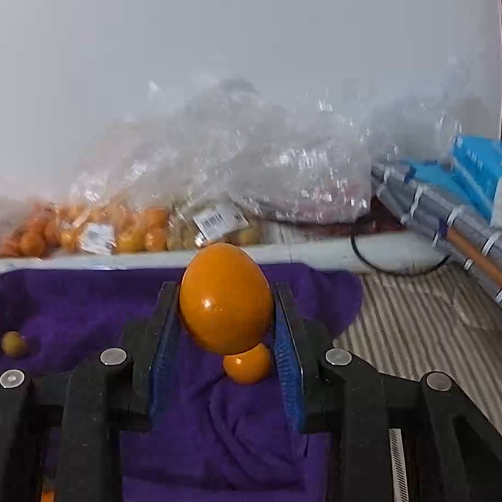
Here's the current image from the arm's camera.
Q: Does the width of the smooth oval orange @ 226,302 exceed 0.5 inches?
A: Yes
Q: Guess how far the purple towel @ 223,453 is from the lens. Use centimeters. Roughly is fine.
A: About 18 centimeters from the camera.
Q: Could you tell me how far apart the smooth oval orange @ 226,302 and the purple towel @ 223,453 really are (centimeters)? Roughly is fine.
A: Estimated: 15 centimeters.
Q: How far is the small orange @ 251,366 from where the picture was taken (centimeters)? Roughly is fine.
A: It's about 22 centimeters away.
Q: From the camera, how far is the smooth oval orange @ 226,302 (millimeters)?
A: Estimated at 102 millimeters.
